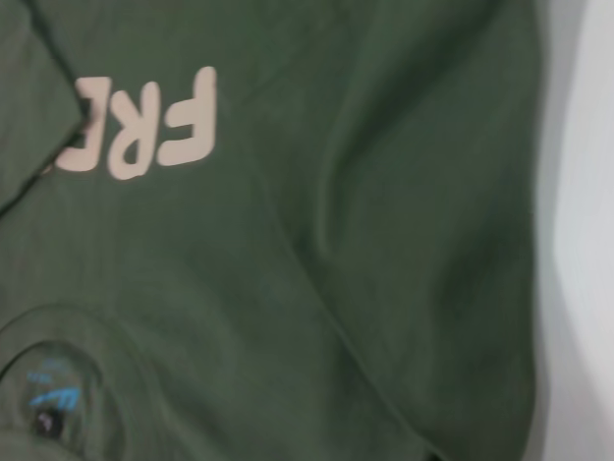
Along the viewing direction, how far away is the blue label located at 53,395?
About 30.4 cm.
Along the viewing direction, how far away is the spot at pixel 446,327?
About 19.9 cm.
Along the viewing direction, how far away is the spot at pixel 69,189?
About 33.0 cm.
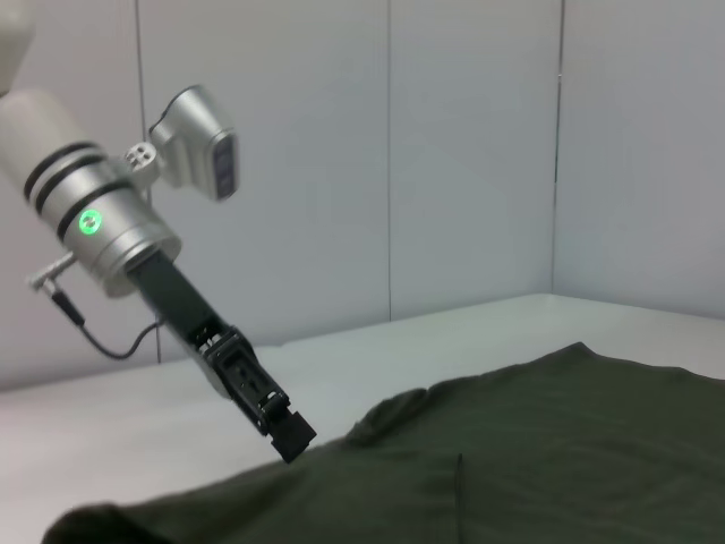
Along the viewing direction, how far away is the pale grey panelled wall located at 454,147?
About 116.6 cm.
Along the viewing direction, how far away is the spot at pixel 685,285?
About 113.6 cm.
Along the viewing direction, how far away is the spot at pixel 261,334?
About 98.8 cm.
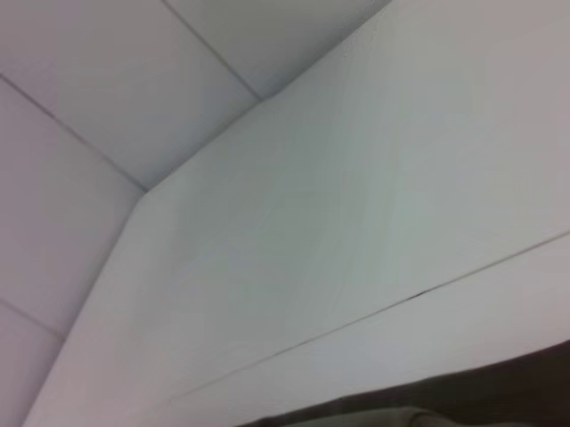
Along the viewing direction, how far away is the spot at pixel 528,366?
About 28.3 cm.
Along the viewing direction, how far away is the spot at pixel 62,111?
About 112.7 cm.
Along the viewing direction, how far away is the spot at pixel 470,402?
About 29.4 cm.
